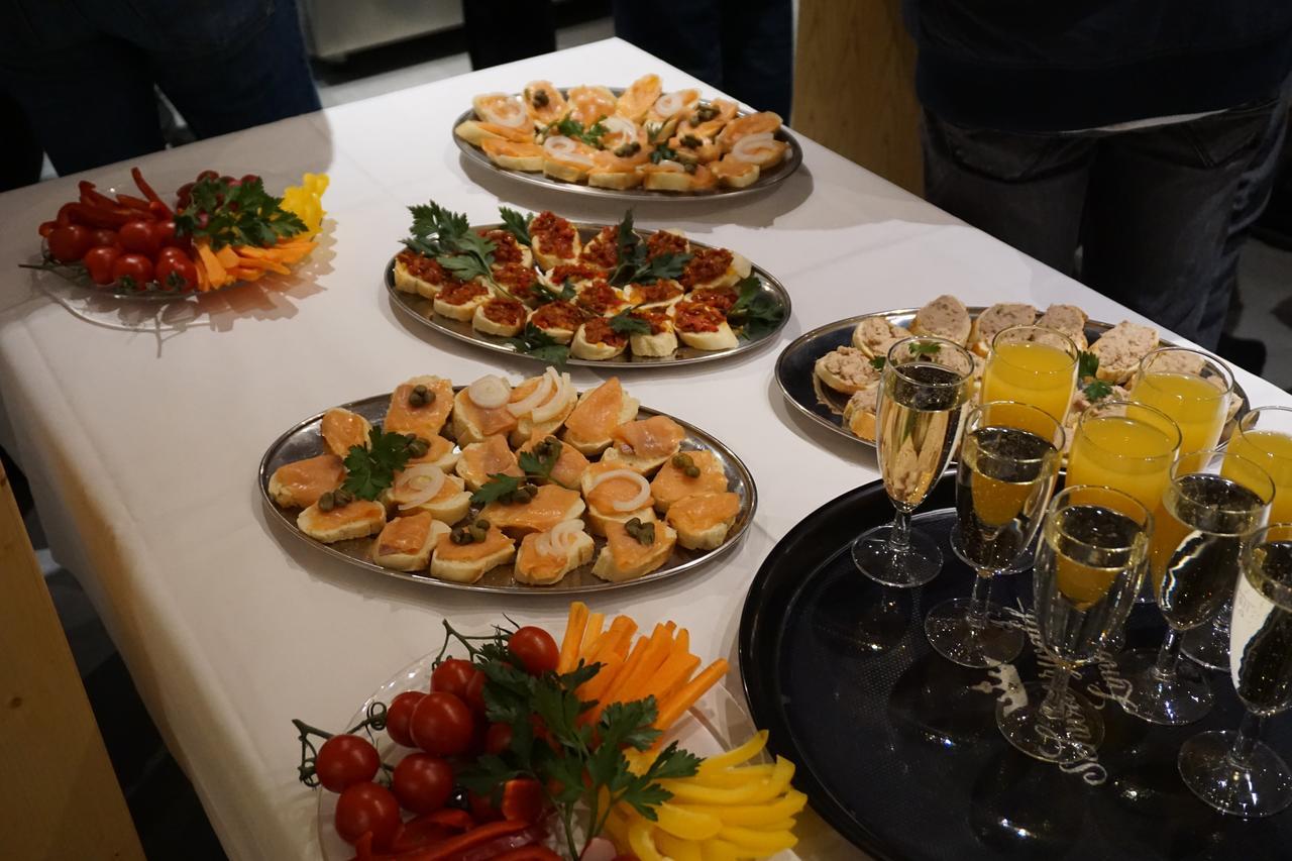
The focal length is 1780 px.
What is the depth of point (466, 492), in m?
1.391
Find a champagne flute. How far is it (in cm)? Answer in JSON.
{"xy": [1076, 615], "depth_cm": 112.9}
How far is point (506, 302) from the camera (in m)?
1.604
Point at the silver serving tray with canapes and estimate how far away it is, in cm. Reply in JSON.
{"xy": [502, 576], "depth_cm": 132.4}
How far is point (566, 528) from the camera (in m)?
1.338
